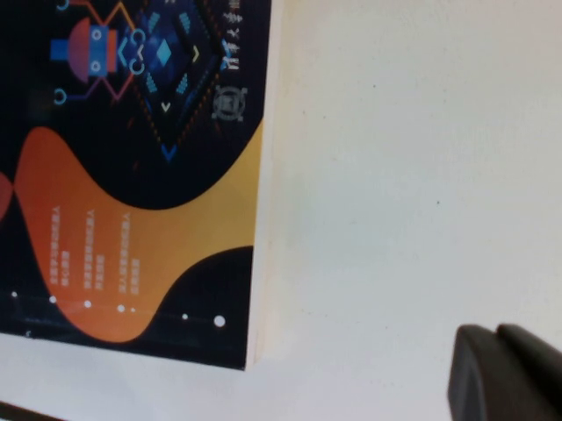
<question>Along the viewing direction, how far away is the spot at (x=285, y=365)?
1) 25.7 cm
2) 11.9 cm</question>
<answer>1)</answer>
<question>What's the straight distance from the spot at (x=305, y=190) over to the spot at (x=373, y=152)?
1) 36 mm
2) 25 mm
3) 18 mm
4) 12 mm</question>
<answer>1)</answer>
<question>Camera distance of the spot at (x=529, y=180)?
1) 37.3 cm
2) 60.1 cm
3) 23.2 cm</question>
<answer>3)</answer>
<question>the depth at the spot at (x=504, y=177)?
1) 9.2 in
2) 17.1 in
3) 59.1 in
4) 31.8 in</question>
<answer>1)</answer>
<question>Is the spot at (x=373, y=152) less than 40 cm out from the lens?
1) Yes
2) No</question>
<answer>1)</answer>
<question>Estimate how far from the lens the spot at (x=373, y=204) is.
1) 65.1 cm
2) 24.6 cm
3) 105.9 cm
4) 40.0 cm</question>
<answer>2)</answer>
